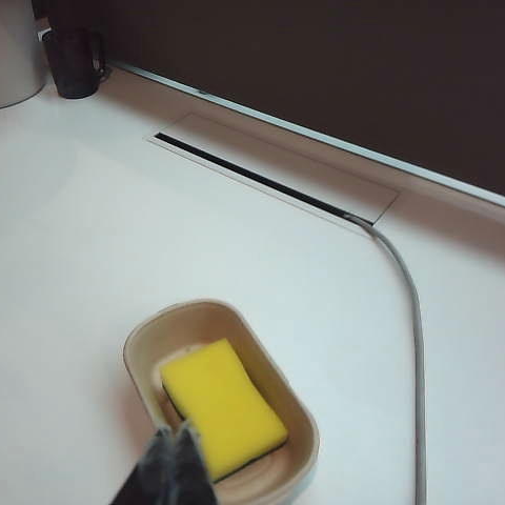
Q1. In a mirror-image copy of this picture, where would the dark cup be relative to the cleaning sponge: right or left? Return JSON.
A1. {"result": "right"}

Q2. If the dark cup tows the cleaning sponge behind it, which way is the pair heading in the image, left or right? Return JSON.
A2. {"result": "left"}

